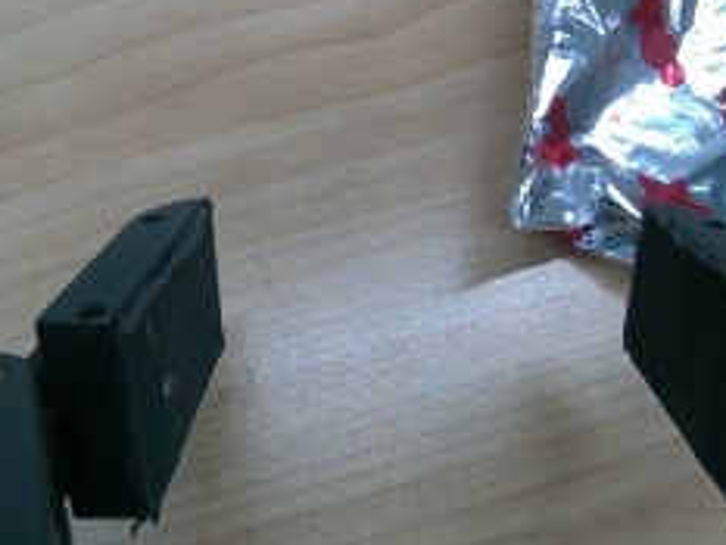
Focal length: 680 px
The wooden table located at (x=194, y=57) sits 14.7 cm from the camera.
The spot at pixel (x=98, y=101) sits 14.1 cm from the camera.
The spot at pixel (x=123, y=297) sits 7.3 cm from the camera.
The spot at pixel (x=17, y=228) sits 12.8 cm from the camera.
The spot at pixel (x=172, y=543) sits 10.7 cm from the camera.
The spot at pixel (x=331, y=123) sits 14.2 cm from the camera.
